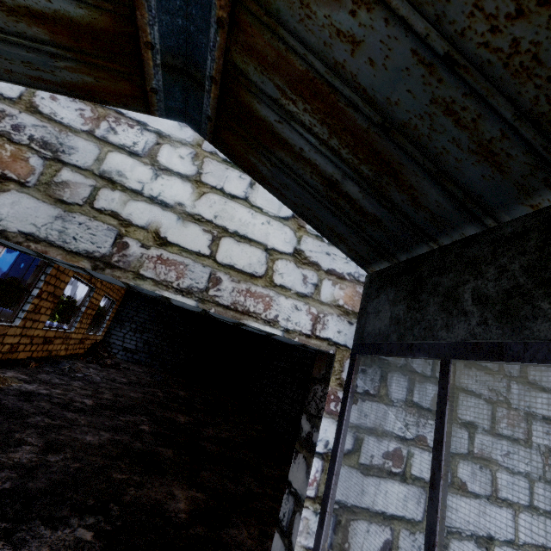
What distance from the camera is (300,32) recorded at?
1.15m

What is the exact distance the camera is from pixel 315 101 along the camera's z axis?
1345 millimetres

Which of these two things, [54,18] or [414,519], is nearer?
[54,18]

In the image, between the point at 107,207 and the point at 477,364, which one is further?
the point at 477,364

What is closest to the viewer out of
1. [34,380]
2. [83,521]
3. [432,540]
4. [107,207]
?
[432,540]

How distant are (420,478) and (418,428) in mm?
323

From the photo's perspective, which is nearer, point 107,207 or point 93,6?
point 93,6

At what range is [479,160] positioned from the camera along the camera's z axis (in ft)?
3.76

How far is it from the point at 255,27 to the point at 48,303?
450 inches

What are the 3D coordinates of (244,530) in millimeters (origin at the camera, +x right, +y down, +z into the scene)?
(-407, 3303, 3564)

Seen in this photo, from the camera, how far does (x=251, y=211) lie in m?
2.05

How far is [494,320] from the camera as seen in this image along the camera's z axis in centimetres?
115

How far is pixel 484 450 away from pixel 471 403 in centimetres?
36

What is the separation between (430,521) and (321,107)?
186 cm

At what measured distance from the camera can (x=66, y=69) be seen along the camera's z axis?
5.37 ft

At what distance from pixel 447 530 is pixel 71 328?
14749mm

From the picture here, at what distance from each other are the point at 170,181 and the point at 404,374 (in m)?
2.24

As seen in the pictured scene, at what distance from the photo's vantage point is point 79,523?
9.29ft

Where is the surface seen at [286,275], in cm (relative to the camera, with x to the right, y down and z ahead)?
(8, 0, 202)

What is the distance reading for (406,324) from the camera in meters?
1.61

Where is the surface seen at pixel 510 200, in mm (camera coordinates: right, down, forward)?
(1024, -329, 1202)

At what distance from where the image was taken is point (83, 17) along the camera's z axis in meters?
1.38

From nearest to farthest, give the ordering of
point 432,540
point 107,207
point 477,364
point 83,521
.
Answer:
point 432,540 < point 107,207 < point 477,364 < point 83,521
